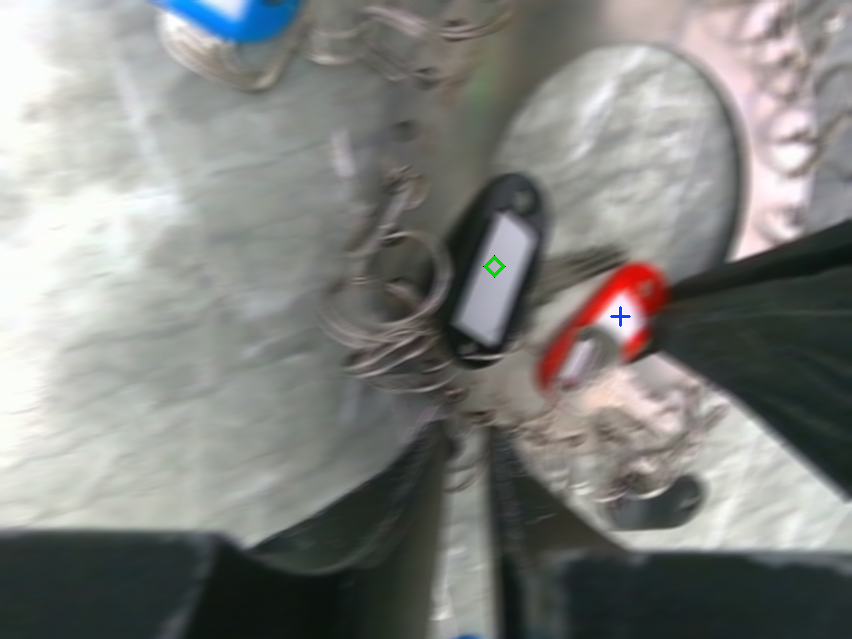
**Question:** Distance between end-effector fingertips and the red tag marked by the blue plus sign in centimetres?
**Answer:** 5.8

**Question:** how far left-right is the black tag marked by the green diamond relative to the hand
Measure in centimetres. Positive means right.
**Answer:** 0.7

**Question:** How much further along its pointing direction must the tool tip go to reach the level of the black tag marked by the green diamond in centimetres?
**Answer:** 2.6

